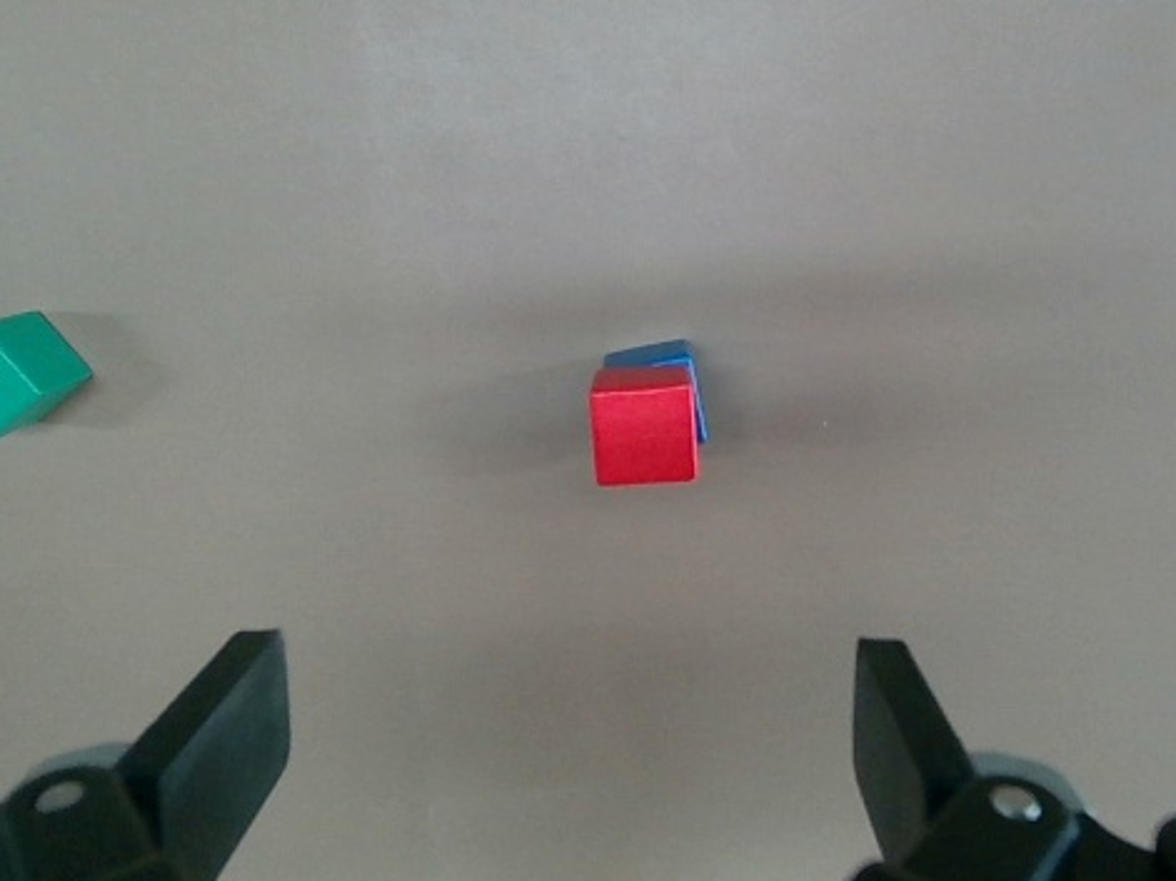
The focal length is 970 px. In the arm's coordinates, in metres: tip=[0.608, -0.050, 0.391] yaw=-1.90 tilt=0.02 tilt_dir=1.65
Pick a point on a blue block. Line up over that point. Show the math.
Blue block: pixel (672, 353)
Spot straight below the gripper: (627, 326)
Offset right in the image ≈ 0.026 m
Offset up in the image ≈ -0.010 m
Image right, in the arm's axes = (cos(yaw), sin(yaw)) = (cos(-1.90), sin(-1.90)) = (-0.323, -0.946)
Image up, in the arm's axes = (-sin(yaw), cos(yaw)) = (0.946, -0.323)
Move = offset right × image right + offset up × image up = 0.026 × (-0.323, -0.946) + (-0.010) × (0.946, -0.323) = (-0.018, -0.021) m
Goal = tip + move = (0.608, -0.050) + (-0.018, -0.021) = (0.590, -0.071) m
Length of the move = √((-0.018)² + (-0.021)²) = 0.028 m
Lined up before the move (within 0.02 m)? 0.028 ≥ 0.02, so no
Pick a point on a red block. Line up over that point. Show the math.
Red block: pixel (645, 428)
Spot straight below the gripper: (627, 326)
Offset right in the image ≈ 0.011 m
Offset up in the image ≈ -0.035 m
Image right, in the arm's axes = (cos(yaw), sin(yaw)) = (cos(-1.90), sin(-1.90)) = (-0.323, -0.946)
Image up, in the arm's axes = (-sin(yaw), cos(yaw)) = (0.946, -0.323)
Move = offset right × image right + offset up × image up = 0.011 × (-0.323, -0.946) + (-0.035) × (0.946, -0.323) = (-0.037, 0.001) m
Goal = tip + move = (0.608, -0.050) + (-0.037, 0.001) = (0.571, -0.049) m
Length of the move = √((-0.037)² + 0.001²) = 0.037 m
Lined up before the move (within 0.02 m)? 0.037 ≥ 0.02, so no
